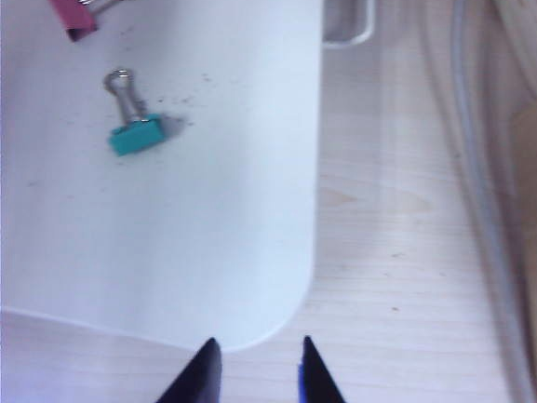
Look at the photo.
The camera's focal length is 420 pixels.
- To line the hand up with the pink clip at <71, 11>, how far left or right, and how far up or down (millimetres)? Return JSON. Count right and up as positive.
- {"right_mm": -123, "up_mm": 37}
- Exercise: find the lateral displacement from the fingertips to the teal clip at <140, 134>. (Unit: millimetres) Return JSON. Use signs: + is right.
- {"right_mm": -77}
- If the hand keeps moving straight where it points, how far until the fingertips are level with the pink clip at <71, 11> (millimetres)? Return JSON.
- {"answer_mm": 184}
